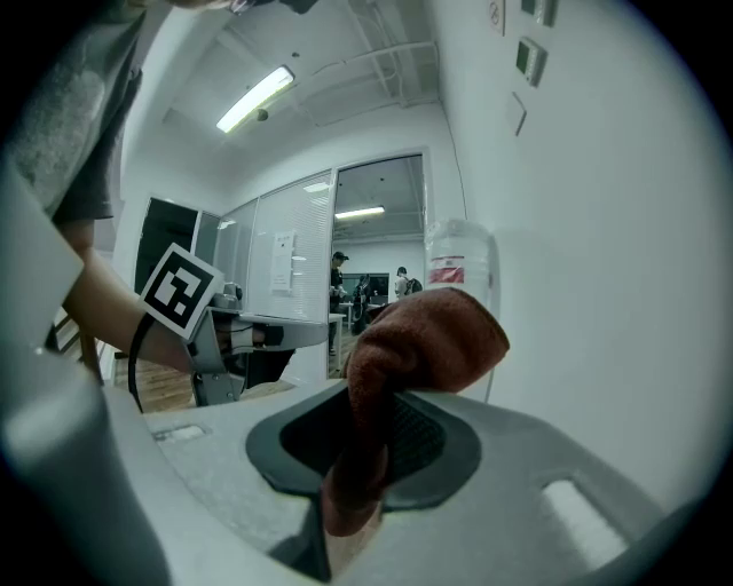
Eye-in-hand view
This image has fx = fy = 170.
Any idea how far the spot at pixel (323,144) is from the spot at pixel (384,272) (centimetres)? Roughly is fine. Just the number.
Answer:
328
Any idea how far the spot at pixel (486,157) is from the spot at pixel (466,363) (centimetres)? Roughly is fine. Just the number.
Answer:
82
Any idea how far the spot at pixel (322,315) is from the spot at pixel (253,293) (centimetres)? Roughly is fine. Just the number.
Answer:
110
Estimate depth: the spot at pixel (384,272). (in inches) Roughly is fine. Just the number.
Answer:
179
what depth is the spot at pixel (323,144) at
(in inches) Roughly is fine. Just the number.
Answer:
66
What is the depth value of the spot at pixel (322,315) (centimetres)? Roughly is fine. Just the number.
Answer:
161
